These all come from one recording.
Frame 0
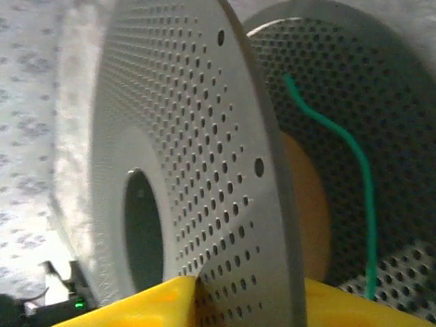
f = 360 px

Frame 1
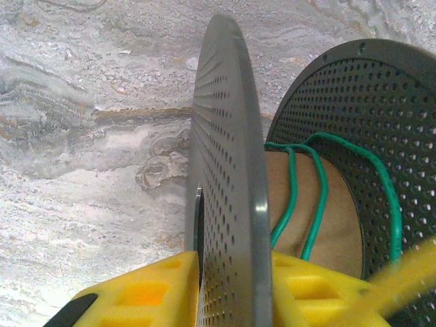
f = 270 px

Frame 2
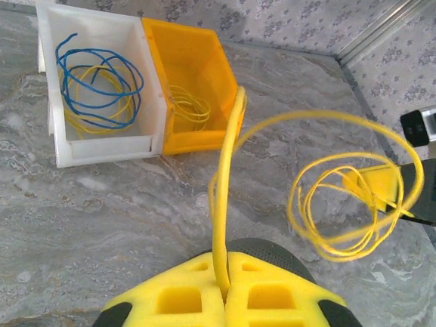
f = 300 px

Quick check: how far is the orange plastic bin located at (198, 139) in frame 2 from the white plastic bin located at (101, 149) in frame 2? 5.1 inches
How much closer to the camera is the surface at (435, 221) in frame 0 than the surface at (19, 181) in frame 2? 7.9 inches
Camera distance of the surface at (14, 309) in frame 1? 8.8 inches
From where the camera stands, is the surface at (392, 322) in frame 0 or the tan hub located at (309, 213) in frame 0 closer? the surface at (392, 322) in frame 0
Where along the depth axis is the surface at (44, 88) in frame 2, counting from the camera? 14.5 inches
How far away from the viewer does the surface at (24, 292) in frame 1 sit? 8.8 inches
